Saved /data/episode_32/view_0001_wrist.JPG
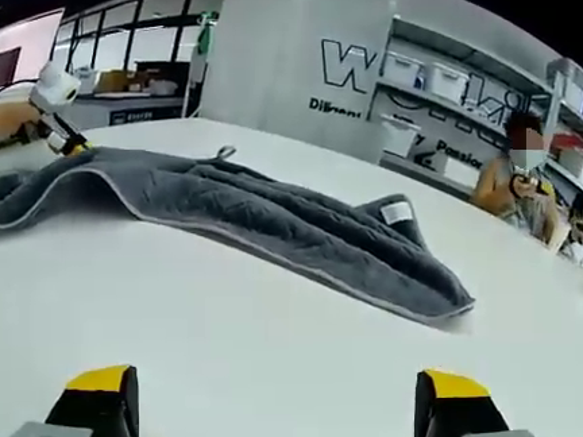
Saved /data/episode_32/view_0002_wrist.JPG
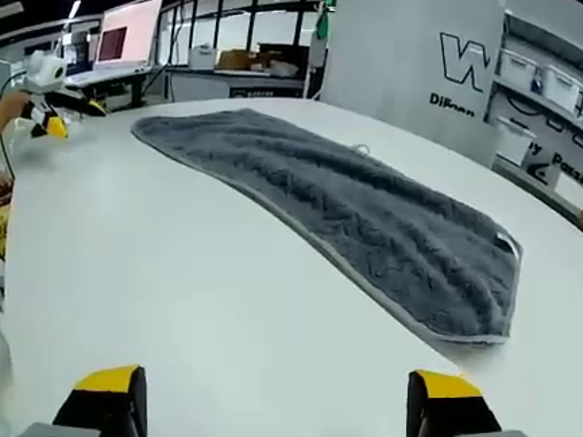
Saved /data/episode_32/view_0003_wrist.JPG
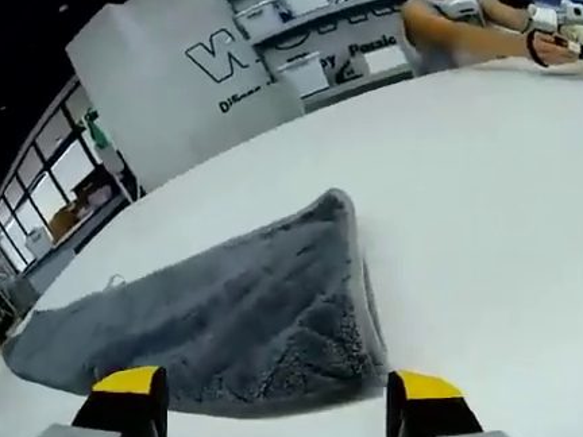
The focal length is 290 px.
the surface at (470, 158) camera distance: 25.0 cm
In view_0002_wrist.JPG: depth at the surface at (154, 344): 15.6 cm
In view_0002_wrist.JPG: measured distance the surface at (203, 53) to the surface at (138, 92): 224.2 cm
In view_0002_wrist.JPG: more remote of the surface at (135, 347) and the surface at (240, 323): the surface at (240, 323)
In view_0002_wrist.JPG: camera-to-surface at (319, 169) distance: 42.0 cm
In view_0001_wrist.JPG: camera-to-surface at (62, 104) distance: 32.0 cm
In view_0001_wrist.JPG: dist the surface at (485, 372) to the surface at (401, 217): 26.2 cm
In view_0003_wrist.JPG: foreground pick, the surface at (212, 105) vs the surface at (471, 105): the surface at (471, 105)
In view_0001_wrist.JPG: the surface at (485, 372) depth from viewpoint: 19.5 cm
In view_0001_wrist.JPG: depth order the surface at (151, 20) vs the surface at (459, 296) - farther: the surface at (151, 20)
